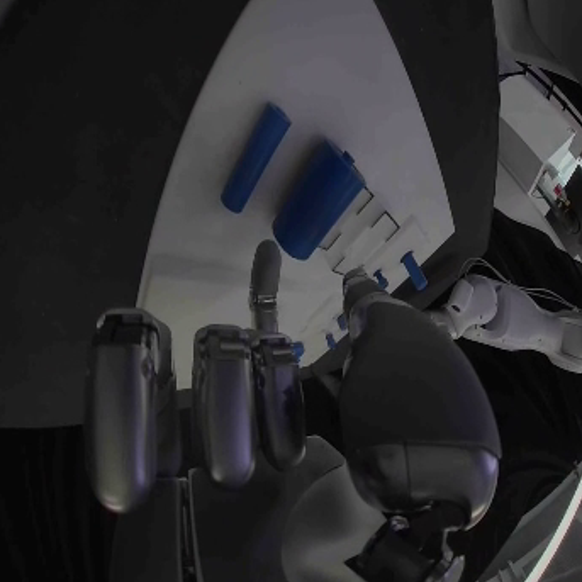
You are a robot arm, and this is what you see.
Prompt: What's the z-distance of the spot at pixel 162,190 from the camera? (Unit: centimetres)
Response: 11.4 cm.

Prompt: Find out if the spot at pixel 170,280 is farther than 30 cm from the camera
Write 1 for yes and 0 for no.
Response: 0

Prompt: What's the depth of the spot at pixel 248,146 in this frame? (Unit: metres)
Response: 0.107 m.

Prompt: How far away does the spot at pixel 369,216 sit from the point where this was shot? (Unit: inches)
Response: 7.0 in.

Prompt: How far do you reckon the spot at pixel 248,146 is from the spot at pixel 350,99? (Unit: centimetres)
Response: 6.5 cm.

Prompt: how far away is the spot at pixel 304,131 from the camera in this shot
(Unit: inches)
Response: 4.8 in.

